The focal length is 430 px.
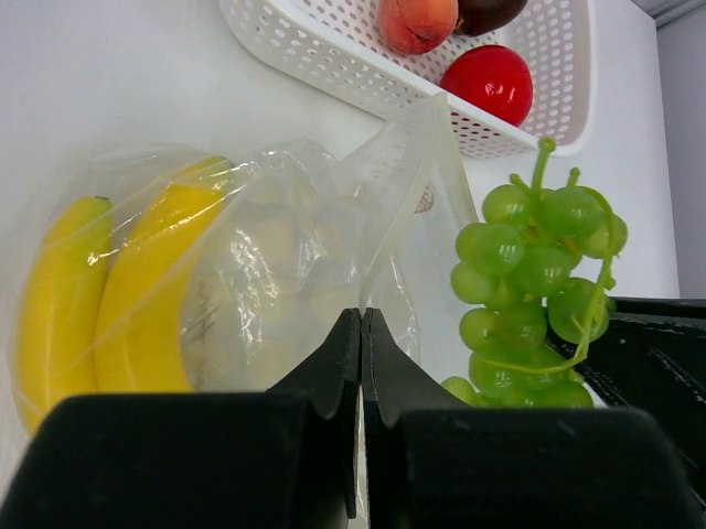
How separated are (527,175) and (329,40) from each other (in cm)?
30.0

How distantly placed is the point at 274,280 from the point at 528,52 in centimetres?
36.9

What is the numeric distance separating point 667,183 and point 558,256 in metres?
0.65

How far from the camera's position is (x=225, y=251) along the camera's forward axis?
27.9 cm

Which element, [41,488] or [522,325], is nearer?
[41,488]

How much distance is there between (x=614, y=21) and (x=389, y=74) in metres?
0.55

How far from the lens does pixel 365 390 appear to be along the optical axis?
0.267 feet

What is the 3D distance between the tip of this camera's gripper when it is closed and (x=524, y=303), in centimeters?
6.1

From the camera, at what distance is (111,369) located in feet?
0.72

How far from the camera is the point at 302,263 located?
0.30m

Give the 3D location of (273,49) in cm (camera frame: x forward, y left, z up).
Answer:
(28.8, 5.8, 14.6)

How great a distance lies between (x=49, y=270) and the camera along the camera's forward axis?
8.56 inches

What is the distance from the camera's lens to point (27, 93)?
23.8 centimetres

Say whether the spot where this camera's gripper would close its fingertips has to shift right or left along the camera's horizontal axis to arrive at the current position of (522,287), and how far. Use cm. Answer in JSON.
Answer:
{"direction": "right", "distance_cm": 5.8}

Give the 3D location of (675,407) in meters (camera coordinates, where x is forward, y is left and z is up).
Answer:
(0.143, -0.107, -0.048)

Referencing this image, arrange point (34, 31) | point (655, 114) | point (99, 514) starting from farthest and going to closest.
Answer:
1. point (655, 114)
2. point (34, 31)
3. point (99, 514)

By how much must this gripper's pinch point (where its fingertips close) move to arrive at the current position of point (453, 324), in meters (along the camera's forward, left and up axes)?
(0.211, -0.079, -0.030)

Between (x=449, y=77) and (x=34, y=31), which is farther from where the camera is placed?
(x=449, y=77)

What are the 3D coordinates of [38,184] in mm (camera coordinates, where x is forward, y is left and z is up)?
(236, 178, 45)

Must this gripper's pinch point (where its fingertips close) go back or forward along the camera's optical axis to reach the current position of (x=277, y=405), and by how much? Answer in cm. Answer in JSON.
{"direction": "back", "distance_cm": 11.5}

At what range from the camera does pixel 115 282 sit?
0.23 m

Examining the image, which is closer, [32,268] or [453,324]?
[32,268]

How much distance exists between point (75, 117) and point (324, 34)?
0.15 metres

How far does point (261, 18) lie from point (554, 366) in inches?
9.92

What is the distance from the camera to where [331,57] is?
0.28 meters

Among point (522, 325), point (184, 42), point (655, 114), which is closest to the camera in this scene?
point (522, 325)

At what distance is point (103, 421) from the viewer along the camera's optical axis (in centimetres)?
3.3
